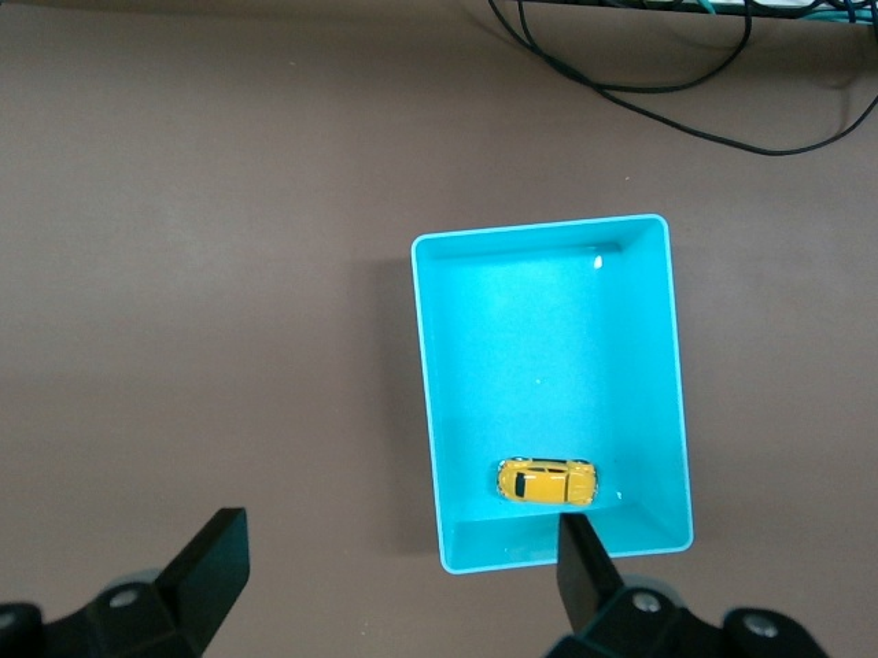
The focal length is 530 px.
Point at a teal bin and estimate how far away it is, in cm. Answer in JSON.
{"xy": [546, 321], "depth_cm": 59.1}
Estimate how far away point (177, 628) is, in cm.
10.9
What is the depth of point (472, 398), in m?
0.59
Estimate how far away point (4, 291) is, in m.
0.59
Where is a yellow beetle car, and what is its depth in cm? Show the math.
Pixel: (526, 480)
Opposite edges: (498, 478), (595, 484)
Span in pixels = sqrt((595 - 498)^2 + (484 - 478)^2) = 97 px
Real span: about 10.4 cm
Depth = focal length * real span / span in pixels = 530 * 10.4 / 97 = 56.8 cm
